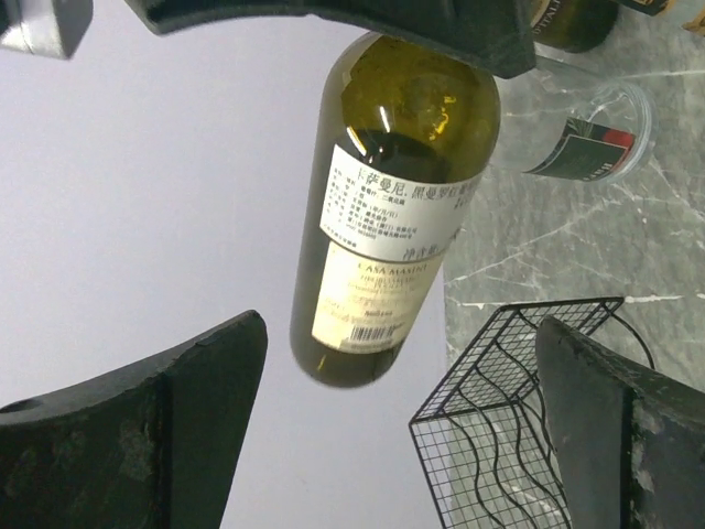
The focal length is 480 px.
The along-axis distance from the fingertips to the labelled bottle at (577, 129) works out to 232 mm.
To grasp the labelled bottle at (577, 129), the jaws have to slide right.
From the hand's current position, the wine bottle at (571, 22) is to the right.
The scene depth at the wine bottle at (571, 22) is 433 mm.
For the fingertips to be even with the label at (373, 291), the arm must advance 53 mm.
The arm's lateral step to align the jaws with the label at (373, 291) is 16 mm left.
